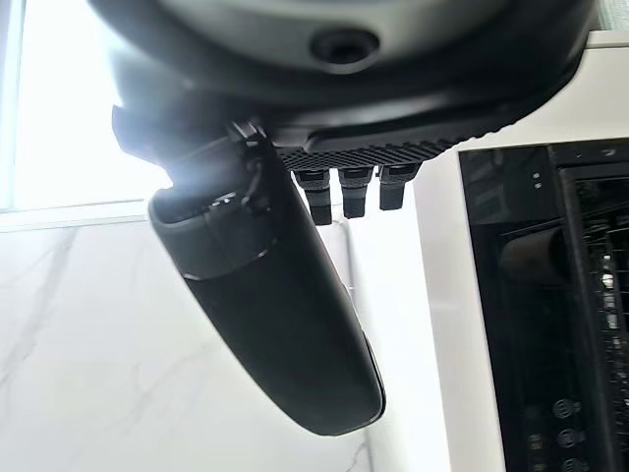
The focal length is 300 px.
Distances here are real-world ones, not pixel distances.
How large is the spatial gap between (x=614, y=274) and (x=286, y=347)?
0.331 m

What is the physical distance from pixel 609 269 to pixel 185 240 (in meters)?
0.348

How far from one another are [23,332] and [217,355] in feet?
1.412

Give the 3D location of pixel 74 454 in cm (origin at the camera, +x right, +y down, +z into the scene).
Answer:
(-49.4, 43.3, 60.9)

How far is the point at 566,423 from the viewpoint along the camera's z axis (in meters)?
0.241

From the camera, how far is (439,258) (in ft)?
0.751

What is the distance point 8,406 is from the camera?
0.620 metres

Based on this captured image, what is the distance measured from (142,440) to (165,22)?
81.3 centimetres

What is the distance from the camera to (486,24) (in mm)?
44

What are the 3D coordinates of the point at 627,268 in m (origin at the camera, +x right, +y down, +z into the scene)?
(0.276, 0.020, 0.257)

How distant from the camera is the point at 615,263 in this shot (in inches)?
10.15

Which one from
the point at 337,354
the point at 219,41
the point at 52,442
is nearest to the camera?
the point at 219,41

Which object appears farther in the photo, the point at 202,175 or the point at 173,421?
the point at 173,421

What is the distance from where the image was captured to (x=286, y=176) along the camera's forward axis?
0.193 ft

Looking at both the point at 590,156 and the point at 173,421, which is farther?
the point at 173,421

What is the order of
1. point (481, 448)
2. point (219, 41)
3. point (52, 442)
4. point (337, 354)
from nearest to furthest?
point (219, 41)
point (337, 354)
point (481, 448)
point (52, 442)

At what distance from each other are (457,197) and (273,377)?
0.728 feet

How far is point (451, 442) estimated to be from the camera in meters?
0.210

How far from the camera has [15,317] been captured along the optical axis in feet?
2.168

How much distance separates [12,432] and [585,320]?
993 millimetres

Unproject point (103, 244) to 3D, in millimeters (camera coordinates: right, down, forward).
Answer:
(-503, -3, 717)

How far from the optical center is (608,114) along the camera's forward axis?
0.264 meters

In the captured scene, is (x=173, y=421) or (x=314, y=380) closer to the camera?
(x=314, y=380)
